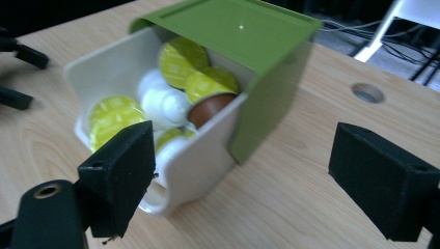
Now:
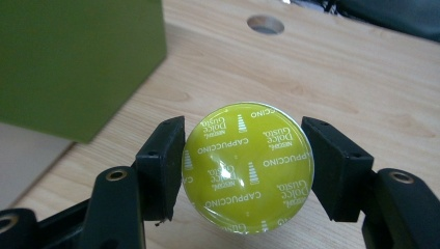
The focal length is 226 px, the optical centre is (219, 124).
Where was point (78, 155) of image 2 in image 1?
[236, 171]
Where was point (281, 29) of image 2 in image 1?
[382, 98]
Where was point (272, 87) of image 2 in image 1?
hidden
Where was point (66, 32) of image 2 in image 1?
[263, 107]
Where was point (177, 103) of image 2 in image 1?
[297, 149]
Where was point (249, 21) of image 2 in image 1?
[353, 87]
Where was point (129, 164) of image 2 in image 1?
[267, 185]
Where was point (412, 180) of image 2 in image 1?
on the gripper
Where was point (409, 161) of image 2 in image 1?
out of view
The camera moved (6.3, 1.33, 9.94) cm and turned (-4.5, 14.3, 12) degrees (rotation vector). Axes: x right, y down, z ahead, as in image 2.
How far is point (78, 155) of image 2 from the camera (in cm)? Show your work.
Same point in image 1: (236, 171)
Lens distortion: small
Without the rotation = (236, 171) rotated by (4.5, -14.3, -12) degrees = (187, 154)
Parallax in x = 187 − 78 = 109 px
Pixels from centre = 187 − 219 = -32 px
Depth = (focal length × move right − pixels from centre × move ahead) / parallax = (226 × 6.3 − (-32) × 9.94) / 109 = (1423.8 − (-318.08)) / 109 = 1741.88 / 109 = 16.0 cm
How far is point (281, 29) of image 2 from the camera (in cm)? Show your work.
Same point in image 1: (382, 98)
Lens distortion: small
Without the rotation = (382, 98) rotated by (4.5, -14.3, -12) degrees = (301, 60)
Parallax in y = 60 − 29 = 31 px
Pixels from centre = 60 − 124 = -64 px
Depth = (focal length × move down − pixels from centre × move ahead) / parallax = (226 × 1.33 − (-64) × 9.94) / 31 = (300.58 − (-636.16)) / 31 = 936.74 / 31 = 30.2 cm
